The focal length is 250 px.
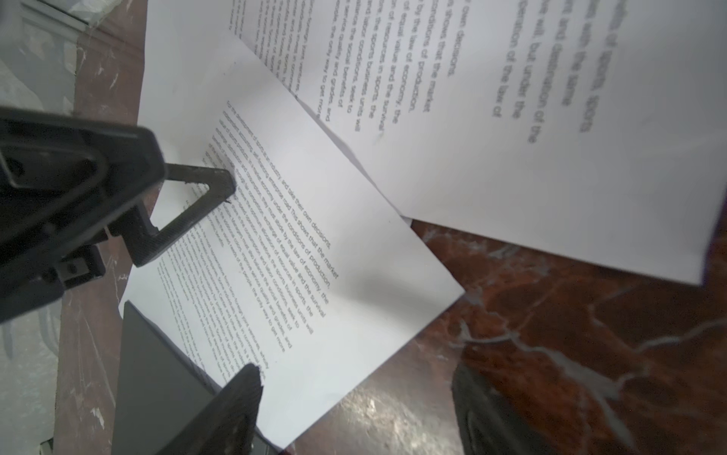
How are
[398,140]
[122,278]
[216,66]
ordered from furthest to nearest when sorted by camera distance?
[122,278] → [216,66] → [398,140]

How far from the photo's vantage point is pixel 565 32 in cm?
8.0

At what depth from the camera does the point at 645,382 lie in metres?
0.07

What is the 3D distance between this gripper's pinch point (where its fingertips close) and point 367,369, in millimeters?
25

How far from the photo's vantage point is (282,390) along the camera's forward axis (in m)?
0.15

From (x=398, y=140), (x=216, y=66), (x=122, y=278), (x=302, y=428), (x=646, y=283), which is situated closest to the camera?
(x=646, y=283)

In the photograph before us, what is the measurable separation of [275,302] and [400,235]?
0.282 ft

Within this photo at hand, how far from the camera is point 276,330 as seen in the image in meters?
0.15

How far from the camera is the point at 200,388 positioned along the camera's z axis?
0.19 metres

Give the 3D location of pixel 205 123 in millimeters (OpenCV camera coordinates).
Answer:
(-111, -74, 192)

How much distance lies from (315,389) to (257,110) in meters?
0.15

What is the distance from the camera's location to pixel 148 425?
24.0 centimetres

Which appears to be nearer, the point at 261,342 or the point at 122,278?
the point at 261,342

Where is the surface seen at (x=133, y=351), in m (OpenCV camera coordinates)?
(-0.226, 0.117, 0.262)

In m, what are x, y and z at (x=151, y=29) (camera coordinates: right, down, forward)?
(-0.196, -0.181, 0.247)

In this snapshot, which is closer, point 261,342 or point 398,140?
point 398,140

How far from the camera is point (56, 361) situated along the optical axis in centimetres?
49.6

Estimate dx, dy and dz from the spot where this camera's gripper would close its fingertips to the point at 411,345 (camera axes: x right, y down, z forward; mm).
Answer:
(25, -5, 11)

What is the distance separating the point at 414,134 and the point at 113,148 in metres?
0.10

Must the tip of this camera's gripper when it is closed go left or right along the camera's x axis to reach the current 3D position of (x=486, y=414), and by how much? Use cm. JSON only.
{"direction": "right", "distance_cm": 3.8}

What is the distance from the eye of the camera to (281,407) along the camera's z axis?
146 mm

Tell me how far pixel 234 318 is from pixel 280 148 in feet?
0.35

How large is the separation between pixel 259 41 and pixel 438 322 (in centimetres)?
18.0

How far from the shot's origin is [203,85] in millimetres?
194

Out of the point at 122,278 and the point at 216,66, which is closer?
the point at 216,66

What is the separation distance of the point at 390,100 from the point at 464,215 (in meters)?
0.06

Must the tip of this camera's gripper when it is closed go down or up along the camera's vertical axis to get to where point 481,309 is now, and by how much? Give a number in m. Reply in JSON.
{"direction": "up", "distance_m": 0.024}
